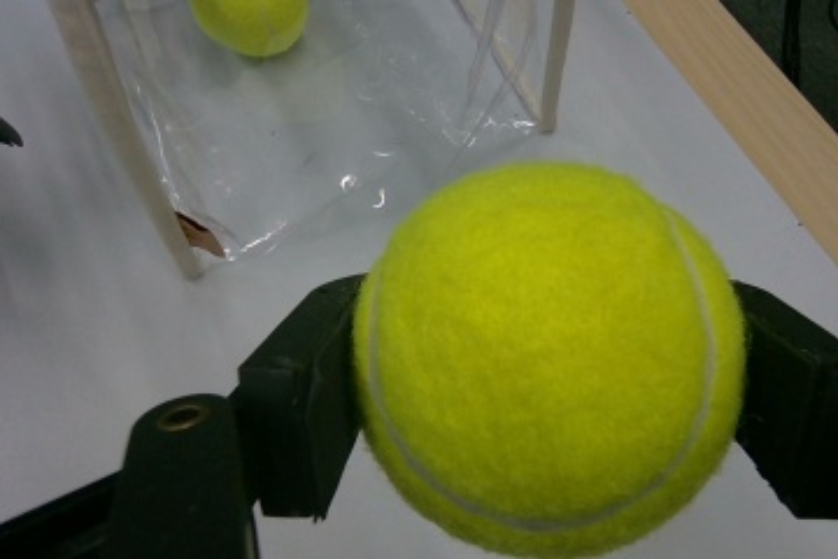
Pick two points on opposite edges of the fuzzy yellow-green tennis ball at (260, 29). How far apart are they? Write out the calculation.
Physical size ~ 5.9 cm
Endpoints: (201, 29), (303, 29)
Apparent size = 303 - 201 = 102 px
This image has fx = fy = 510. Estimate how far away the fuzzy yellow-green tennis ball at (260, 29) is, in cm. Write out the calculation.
Distance = focal length * physical size / apparent size = 510 * 5.9 / 102 = 29.5 cm
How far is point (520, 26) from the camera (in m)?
0.37
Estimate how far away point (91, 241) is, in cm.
28.4
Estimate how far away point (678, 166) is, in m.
0.33
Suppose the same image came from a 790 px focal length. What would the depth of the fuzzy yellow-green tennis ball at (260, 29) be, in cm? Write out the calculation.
Distance = focal length * physical size / apparent size = 790 * 5.9 / 102 = 45.7 cm
